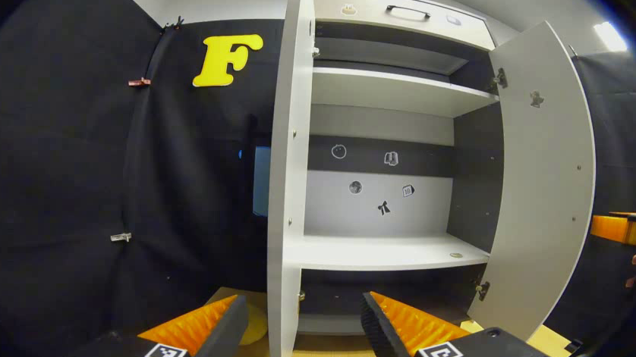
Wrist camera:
Operator: What's the distance from my viewpoint to point x=168, y=315 in millimeters? Write numbers in words.
Robot: seven hundred ninety-eight millimetres
Operator: Point x=467, y=213 and point x=253, y=123: which is further from the camera?
Robot: point x=253, y=123
Operator: What's the distance to point x=193, y=351 from the camera position in millimeters? Write numbers in words.
Robot: seventy-one millimetres
Operator: Find the distance between point x=158, y=222 and the camera. In millimeters, please. Write numbers in words.
Robot: eight hundred fifteen millimetres
Operator: Say whether point x=415, y=281 is located less than 300 millimetres from the camera that shot this.
Robot: no
Operator: Estimate depth: point x=123, y=93. In millimeters, please. Write numbers in words.
Robot: six hundred sixty-nine millimetres
Operator: What distance separates point x=415, y=281 from point x=158, y=222 in millimeters? Write numbers in words.
Robot: one thousand eight millimetres
